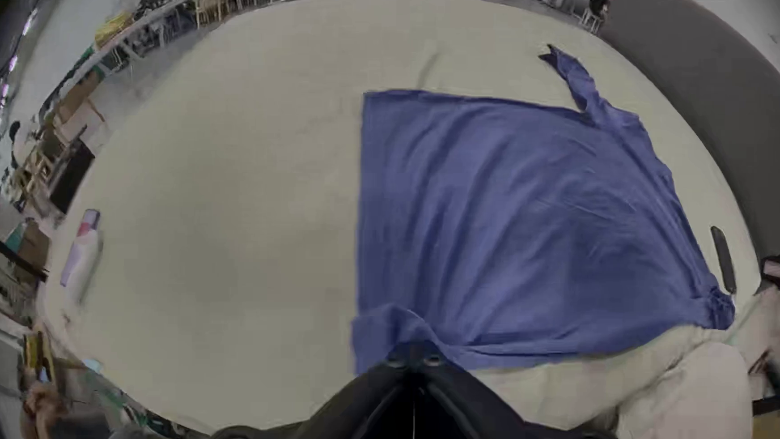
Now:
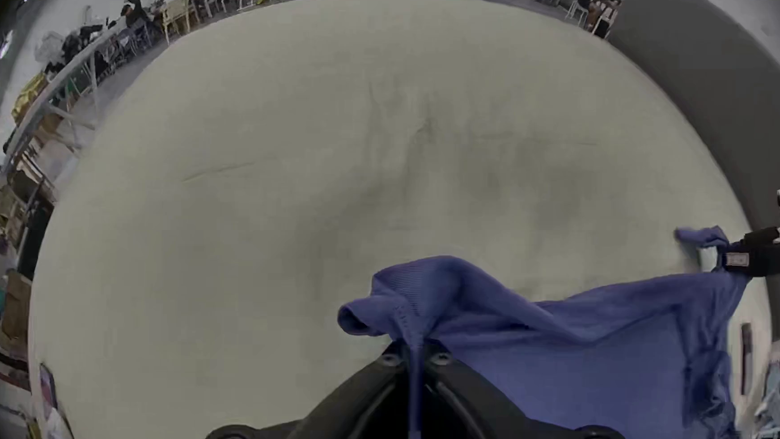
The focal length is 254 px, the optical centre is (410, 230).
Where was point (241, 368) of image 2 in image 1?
[322, 125]
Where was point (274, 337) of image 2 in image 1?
[347, 113]
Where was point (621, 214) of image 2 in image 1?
[557, 102]
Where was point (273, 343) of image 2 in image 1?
[345, 115]
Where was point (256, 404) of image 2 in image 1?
[327, 138]
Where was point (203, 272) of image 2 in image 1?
[303, 97]
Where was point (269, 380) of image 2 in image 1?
[340, 128]
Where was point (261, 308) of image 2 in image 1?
[341, 104]
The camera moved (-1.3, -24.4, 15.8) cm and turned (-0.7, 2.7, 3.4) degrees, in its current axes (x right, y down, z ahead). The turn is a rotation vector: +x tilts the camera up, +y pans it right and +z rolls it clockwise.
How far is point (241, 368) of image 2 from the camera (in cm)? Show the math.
Match in image 1: (322, 125)
Lens distortion: too large to triangulate
Depth ≈ 14.7 cm
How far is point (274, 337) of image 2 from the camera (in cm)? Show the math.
Match in image 1: (347, 113)
Lens distortion: too large to triangulate
Depth ≈ 16.3 cm
